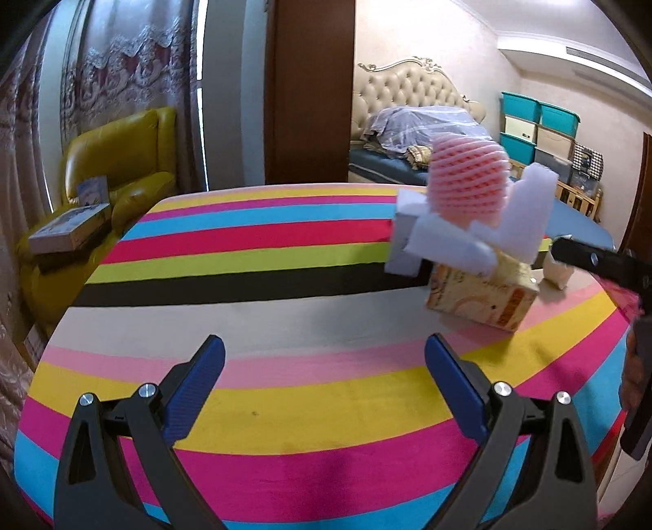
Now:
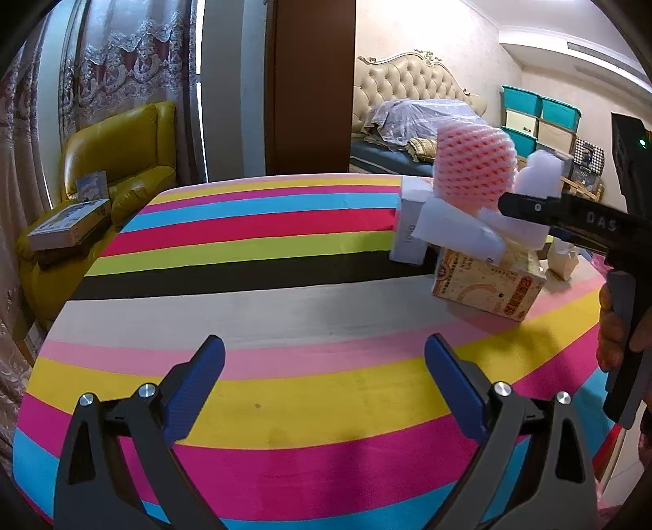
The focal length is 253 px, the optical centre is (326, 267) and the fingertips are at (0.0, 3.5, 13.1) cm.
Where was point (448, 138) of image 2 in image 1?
[440, 151]
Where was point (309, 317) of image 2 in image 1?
[304, 328]
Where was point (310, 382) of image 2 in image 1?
[304, 392]
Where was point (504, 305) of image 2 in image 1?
[497, 317]
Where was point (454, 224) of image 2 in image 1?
[446, 239]
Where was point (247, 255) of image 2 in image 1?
[244, 266]
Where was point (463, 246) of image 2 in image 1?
[455, 261]
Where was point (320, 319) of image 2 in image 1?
[315, 330]
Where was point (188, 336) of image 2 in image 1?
[185, 345]
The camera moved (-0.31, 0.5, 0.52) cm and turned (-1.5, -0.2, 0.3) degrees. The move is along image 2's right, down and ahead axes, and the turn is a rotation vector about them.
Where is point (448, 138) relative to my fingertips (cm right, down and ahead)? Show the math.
Match in image 1: (440, 151)
Lens distortion: too large to triangulate
Depth by eye: about 16.9 cm
Right of the camera: about 9.9 cm
Down from the camera: about -10.5 cm
Offset = (right, down, depth) - fingertips = (9.9, -10.5, 16.9) - (0.0, 3.5, 13.1) = (9.9, -14.0, 3.8) cm
Would closing now pinch that exact spot? no
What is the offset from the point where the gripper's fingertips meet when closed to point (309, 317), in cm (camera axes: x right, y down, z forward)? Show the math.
Match in image 1: (304, 328)
Lens distortion: small
With the camera's turn undone = (304, 328) rotated by (1.5, 0.2, -0.3) degrees = (305, 321)
Shift in x = 305 - 309 = -4 px, too small to triangulate
Depth by eye: about 18.8 cm
Right of the camera = (x - centre x) * depth / focal length = (309 - 326) * 18.8 / 253 = -1.3 cm
Down from the camera = (y - centre y) * depth / focal length = (317 - 267) * 18.8 / 253 = 3.7 cm
Offset = (right, down, depth) - fingertips = (-1.3, 3.7, 18.8) - (0.0, 3.5, 13.1) = (-1.3, 0.2, 5.7) cm
Would closing now pinch that exact spot? no
